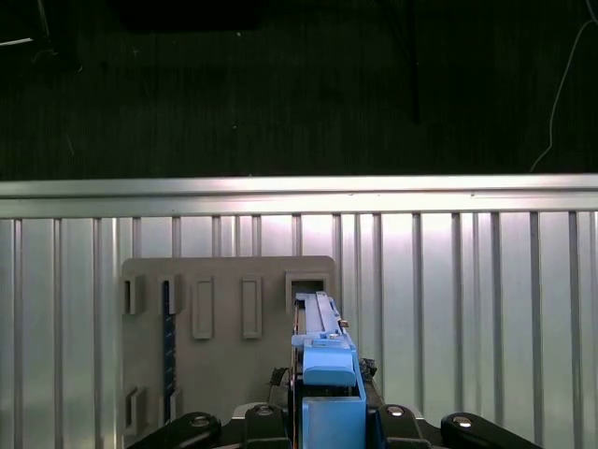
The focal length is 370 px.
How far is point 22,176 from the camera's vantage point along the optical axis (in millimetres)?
1183

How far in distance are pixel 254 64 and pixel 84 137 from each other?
59.7cm

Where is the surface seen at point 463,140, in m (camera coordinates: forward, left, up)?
(1.185, -0.534, 0.286)

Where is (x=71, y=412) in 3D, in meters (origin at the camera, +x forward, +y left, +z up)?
(0.360, 0.223, -0.180)

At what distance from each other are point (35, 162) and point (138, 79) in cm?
42.8

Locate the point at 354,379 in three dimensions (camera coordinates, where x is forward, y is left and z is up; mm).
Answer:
(129, -20, -52)

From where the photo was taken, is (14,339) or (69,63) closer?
(14,339)

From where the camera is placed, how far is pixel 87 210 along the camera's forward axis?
0.364 meters

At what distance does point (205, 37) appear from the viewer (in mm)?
1187

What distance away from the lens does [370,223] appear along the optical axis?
0.368m

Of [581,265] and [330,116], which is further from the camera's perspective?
[330,116]

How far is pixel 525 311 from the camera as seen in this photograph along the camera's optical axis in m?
0.367

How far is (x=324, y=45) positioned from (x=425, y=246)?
102.4 cm

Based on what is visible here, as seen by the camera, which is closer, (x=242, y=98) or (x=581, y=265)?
(x=581, y=265)

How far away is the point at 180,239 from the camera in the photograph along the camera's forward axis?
36.5 centimetres

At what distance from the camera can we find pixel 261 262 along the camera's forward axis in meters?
0.358

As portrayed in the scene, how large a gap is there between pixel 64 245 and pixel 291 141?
0.892 metres

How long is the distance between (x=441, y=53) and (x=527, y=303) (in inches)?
42.28

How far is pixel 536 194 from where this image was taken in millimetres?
370

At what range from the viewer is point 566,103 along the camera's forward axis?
1.206m

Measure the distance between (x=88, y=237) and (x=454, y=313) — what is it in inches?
14.60
